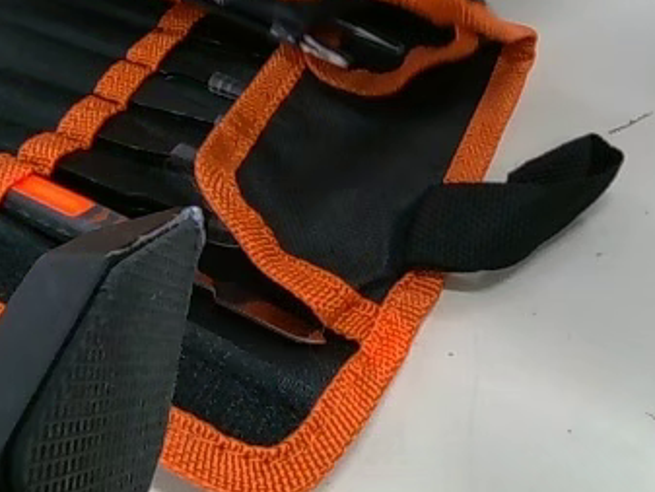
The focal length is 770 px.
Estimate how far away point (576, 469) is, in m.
0.140
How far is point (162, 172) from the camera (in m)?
0.184
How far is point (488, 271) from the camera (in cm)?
16.9
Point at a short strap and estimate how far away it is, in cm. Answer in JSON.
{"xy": [523, 205], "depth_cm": 17.6}
